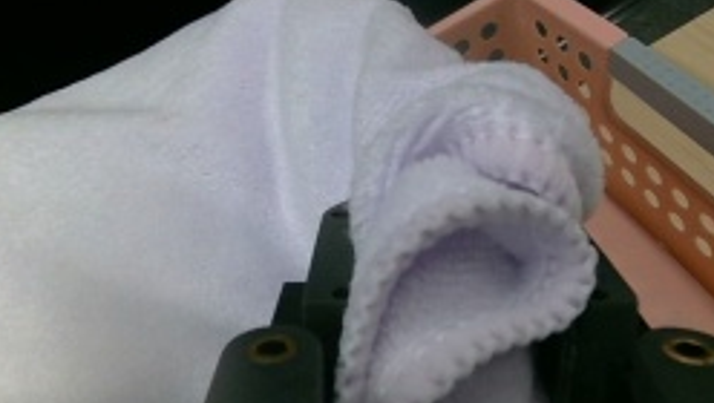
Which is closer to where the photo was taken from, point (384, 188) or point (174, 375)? point (384, 188)
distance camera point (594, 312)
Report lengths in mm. about 75 mm
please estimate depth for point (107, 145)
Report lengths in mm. about 170 mm
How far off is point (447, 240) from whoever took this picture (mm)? about 79 mm
